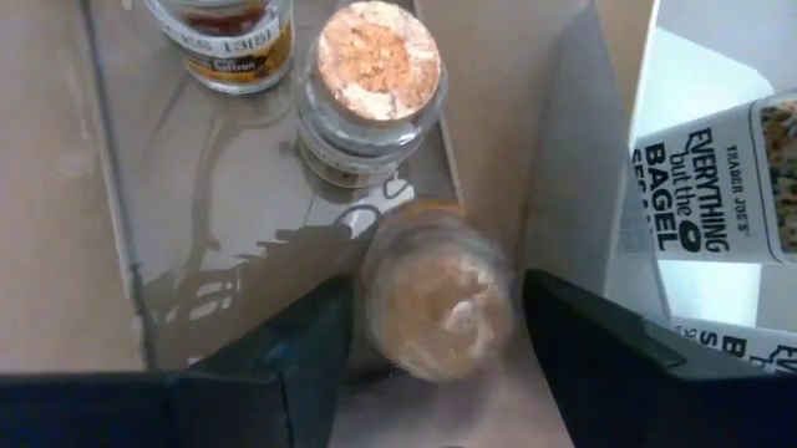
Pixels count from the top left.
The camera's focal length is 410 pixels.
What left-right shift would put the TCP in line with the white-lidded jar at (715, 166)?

Looks like 74 millimeters right.

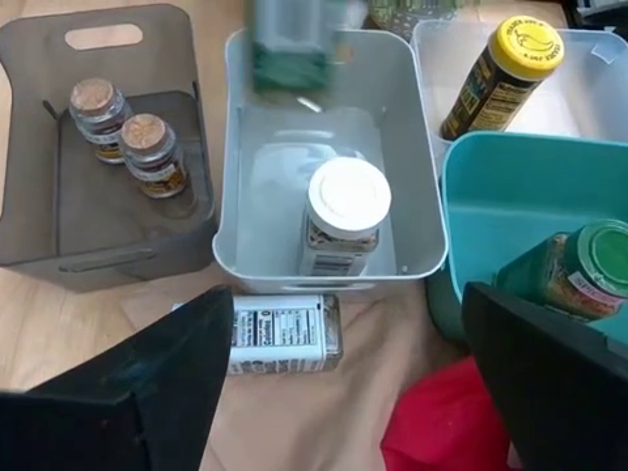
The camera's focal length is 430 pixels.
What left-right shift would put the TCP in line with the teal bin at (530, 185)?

Looks like 169 millimeters right.

